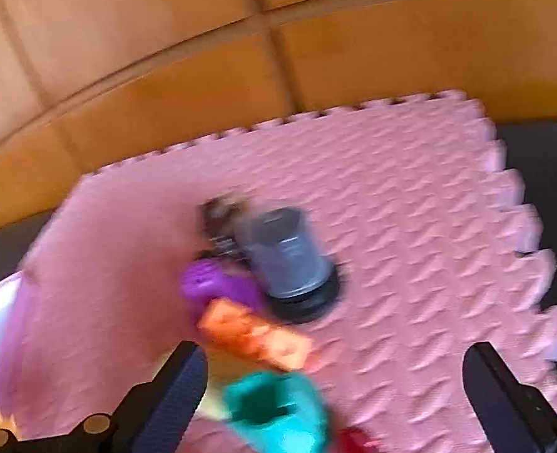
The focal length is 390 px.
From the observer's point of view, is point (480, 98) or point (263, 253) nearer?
point (263, 253)

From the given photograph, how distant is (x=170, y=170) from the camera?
0.473m

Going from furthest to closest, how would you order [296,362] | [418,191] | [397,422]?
[418,191] > [296,362] > [397,422]

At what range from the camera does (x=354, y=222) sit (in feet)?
0.963

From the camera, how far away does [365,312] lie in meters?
0.230

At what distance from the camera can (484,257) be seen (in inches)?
8.93

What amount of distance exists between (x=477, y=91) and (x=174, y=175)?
0.381 metres

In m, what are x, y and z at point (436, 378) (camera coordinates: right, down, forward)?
(0.083, 0.082, 0.182)

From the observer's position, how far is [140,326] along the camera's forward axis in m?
0.288

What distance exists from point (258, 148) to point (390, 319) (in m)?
0.275

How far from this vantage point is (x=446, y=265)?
234mm

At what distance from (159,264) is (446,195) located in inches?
10.01

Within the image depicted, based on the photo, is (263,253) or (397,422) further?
(263,253)

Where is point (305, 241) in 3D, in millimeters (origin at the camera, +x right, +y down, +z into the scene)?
(15, 9, 218)

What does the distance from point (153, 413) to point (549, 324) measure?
0.208 m

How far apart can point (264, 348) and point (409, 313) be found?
89 millimetres

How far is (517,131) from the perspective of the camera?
1.139 feet

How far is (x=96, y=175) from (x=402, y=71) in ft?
1.553

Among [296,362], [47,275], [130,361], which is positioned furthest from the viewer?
[47,275]

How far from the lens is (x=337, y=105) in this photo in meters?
0.455

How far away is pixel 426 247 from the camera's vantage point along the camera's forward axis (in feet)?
0.824

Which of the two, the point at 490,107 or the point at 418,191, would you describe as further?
the point at 490,107

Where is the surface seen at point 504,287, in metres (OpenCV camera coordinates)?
(0.138, 0.038, 0.205)
